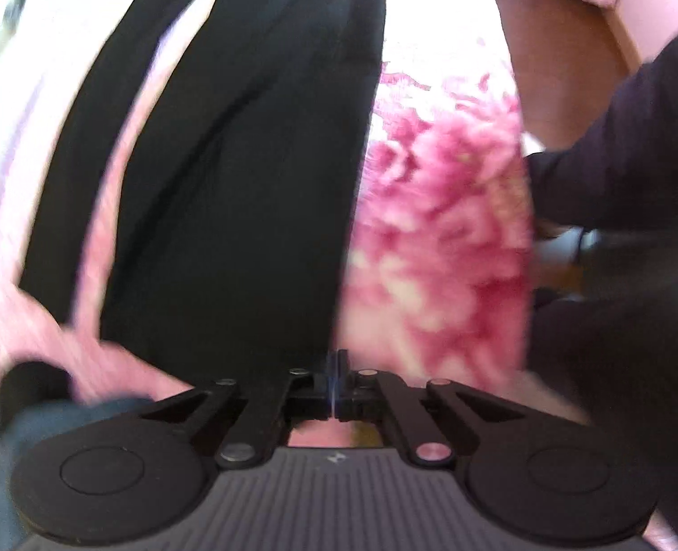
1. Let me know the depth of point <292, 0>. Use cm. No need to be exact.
Approximately 21 cm.
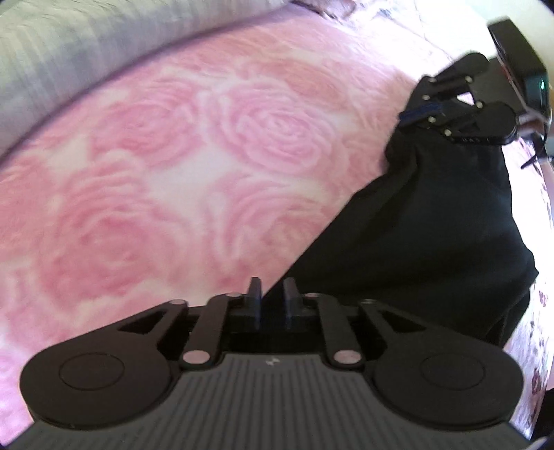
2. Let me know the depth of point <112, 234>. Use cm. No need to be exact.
Approximately 16 cm.
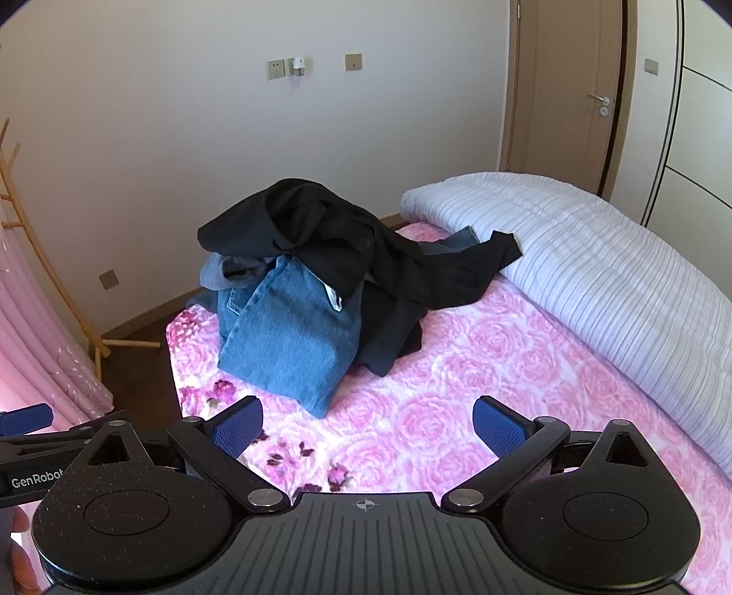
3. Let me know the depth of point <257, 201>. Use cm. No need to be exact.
Approximately 52 cm.
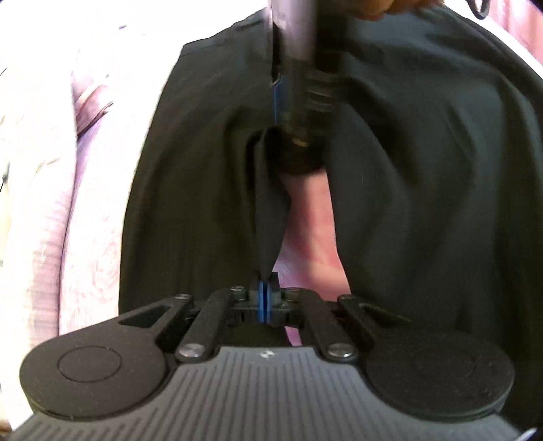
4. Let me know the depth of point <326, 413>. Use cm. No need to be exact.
Approximately 4 cm.
